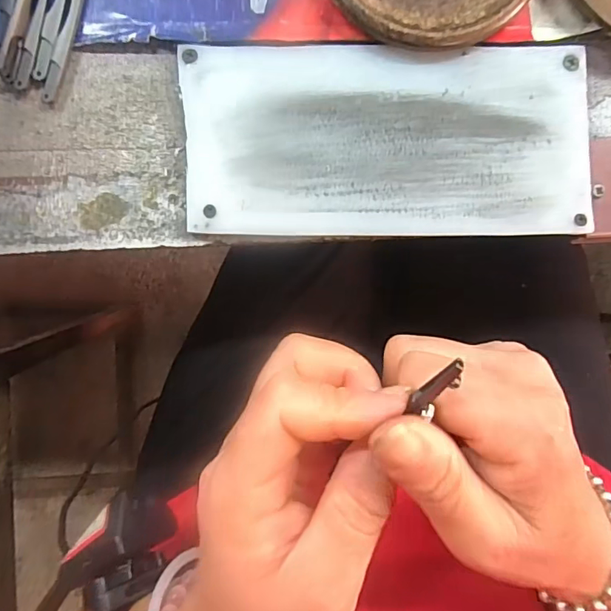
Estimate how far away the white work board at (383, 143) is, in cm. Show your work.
Edge pixels: (186, 141), (589, 141)
Physical span ≈ 19.8 cm
Span in pixels = 589 − 186 = 403 px
Focal length ≈ 480 px
Depth = focal length × physical span ÷ span in pixels = 480 × 19.8 ÷ 403 = 23.6 cm
